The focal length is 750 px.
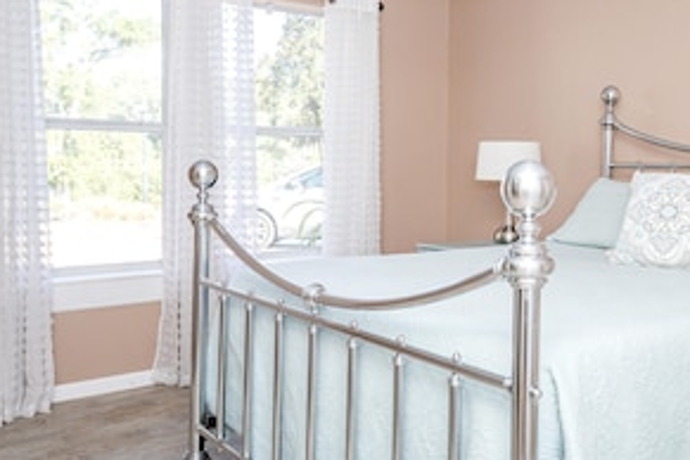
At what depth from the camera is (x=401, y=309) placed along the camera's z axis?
1.81 m

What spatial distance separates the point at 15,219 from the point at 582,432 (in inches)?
118

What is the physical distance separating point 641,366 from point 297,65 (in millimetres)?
3353

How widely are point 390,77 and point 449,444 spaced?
3512 mm

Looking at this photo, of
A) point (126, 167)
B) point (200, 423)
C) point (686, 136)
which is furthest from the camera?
point (126, 167)

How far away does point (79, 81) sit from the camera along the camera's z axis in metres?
4.00

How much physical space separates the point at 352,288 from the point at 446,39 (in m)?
3.11

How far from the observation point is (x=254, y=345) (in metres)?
2.51

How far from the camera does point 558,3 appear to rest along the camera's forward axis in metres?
4.09

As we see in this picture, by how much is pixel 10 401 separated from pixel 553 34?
323cm

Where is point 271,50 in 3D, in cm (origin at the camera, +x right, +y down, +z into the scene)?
(-40, -103, 443)

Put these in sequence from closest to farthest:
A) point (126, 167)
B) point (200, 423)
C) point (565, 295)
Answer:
point (565, 295)
point (200, 423)
point (126, 167)

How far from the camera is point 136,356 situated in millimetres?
4149

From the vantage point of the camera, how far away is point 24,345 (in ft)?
12.5

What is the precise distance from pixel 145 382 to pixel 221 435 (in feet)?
5.26

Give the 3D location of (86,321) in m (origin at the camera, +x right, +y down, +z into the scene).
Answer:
(-1.20, 0.43, 4.03)

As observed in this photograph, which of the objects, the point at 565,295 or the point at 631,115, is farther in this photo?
the point at 631,115

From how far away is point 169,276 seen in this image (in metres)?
4.07

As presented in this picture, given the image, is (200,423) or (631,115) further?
(631,115)

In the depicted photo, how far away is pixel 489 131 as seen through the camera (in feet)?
15.3

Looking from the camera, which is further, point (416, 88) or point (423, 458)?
point (416, 88)

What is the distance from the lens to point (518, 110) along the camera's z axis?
4416 millimetres

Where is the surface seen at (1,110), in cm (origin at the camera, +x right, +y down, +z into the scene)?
(-145, -54, 365)
